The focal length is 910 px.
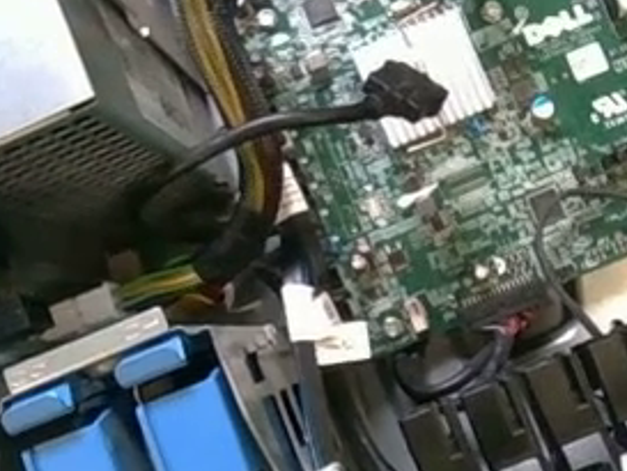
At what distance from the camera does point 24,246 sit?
10.98 inches

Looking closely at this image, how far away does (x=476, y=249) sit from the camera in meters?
0.353

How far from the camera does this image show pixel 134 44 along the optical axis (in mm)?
293

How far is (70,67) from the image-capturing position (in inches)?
8.87

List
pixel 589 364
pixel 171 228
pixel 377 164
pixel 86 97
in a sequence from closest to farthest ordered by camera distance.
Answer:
pixel 86 97, pixel 589 364, pixel 171 228, pixel 377 164

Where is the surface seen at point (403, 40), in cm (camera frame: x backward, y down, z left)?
(-36.0, -7.6, -3.5)

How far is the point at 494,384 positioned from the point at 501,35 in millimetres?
151

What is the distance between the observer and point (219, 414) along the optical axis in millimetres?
222

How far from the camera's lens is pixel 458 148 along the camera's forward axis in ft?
1.175

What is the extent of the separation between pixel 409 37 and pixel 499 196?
0.071 m

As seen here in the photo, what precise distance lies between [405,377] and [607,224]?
3.88 inches

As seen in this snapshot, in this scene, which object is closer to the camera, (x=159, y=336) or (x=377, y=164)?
(x=159, y=336)

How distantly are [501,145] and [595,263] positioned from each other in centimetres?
5.9

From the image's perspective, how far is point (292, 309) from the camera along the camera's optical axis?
0.985 ft

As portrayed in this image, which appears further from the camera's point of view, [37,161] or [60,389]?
[37,161]

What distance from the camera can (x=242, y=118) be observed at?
0.946 feet

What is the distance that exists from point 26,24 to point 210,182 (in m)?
0.125

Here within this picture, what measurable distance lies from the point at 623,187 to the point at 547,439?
122 millimetres

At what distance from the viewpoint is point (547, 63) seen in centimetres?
35.7

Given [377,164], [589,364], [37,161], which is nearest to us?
[37,161]

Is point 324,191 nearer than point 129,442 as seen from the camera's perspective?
No

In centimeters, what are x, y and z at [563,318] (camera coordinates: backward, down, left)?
(-36.3, 3.4, -10.2)

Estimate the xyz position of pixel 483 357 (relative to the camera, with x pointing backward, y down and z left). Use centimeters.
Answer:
(-33.9, 4.6, -6.5)
